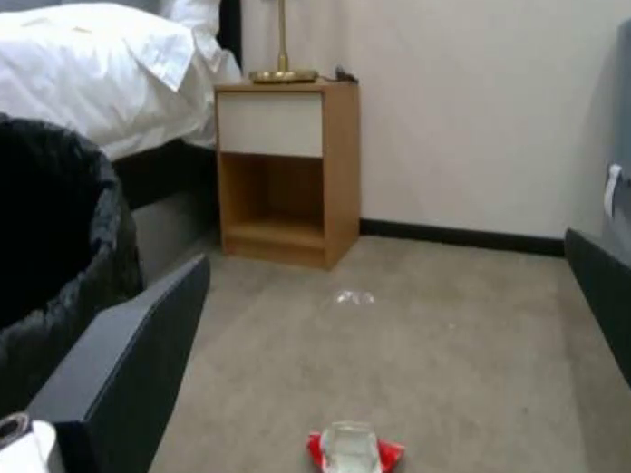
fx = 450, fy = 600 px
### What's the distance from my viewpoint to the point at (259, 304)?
125.9 cm from the camera.

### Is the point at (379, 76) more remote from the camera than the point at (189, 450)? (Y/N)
Y

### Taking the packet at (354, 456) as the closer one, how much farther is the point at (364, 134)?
The point at (364, 134) is farther by 90.0 cm.

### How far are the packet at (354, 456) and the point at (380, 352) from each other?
Best guess: 32.9 cm.

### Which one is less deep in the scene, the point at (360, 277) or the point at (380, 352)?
The point at (380, 352).

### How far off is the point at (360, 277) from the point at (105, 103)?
It comes to 77.4 cm.

